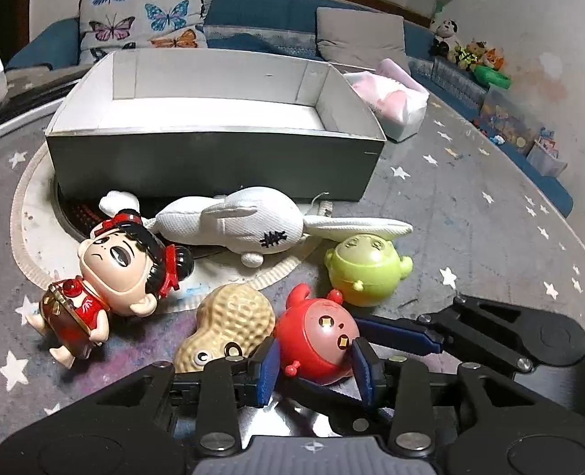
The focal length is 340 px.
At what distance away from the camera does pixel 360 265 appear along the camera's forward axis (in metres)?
0.207

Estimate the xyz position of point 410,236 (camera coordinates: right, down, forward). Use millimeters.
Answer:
(113, -2, 310)

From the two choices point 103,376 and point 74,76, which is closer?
point 103,376

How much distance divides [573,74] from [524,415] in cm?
232.0

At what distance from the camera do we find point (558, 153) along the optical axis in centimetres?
148.8

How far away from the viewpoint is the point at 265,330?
0.168 m

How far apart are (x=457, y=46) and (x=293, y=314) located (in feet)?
8.622

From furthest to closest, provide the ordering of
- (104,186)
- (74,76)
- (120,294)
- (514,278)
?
(74,76)
(514,278)
(104,186)
(120,294)

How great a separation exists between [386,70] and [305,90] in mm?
151

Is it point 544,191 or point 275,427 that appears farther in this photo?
point 544,191

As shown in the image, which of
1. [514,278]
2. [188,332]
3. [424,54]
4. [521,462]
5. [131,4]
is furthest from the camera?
[424,54]

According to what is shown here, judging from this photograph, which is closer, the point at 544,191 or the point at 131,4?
the point at 131,4

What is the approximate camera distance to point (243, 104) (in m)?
0.404

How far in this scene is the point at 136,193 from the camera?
26.3 cm

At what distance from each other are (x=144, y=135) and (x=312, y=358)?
0.189 metres

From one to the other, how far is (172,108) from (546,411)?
424 millimetres

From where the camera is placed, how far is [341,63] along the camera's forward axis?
1.766 meters

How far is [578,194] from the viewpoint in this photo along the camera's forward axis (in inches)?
57.81

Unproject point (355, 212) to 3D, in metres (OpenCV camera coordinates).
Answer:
(0.059, -0.024, 0.313)

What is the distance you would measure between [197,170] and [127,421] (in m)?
0.223

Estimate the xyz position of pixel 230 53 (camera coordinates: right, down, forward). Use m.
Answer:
(-0.078, -0.224, 0.360)

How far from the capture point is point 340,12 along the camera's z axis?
167.8 centimetres

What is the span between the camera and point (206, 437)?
0.196 ft
